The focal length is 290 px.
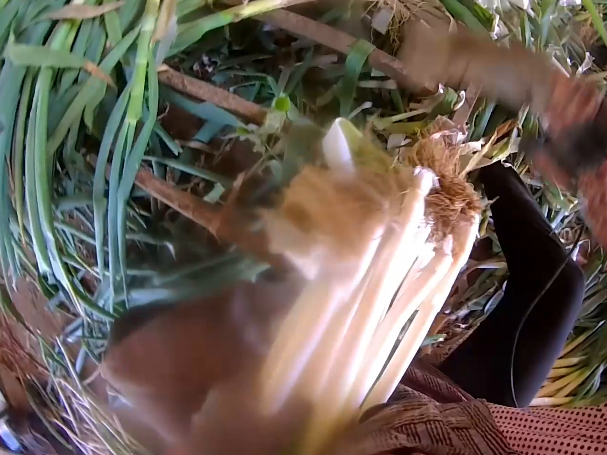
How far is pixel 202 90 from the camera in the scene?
0.405 m

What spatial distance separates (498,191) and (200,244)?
68.4 cm

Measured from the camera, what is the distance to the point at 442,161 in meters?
0.355

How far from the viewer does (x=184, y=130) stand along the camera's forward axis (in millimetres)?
678

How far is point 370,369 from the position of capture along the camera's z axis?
23.8cm

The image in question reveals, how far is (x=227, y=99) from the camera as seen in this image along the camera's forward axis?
40.2 cm

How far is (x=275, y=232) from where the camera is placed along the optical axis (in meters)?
0.247

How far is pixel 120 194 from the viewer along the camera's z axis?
0.411 meters

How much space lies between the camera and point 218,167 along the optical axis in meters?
0.672

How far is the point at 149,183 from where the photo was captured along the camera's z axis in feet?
1.341

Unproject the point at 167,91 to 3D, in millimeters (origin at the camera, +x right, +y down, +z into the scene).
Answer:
(-239, -235, 429)

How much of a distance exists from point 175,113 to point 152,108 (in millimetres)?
371

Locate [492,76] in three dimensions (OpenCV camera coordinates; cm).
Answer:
(12.8, -11.2, 15.6)

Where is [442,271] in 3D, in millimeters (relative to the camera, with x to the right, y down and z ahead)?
(141, 44, 272)

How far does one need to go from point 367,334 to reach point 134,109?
0.425 metres
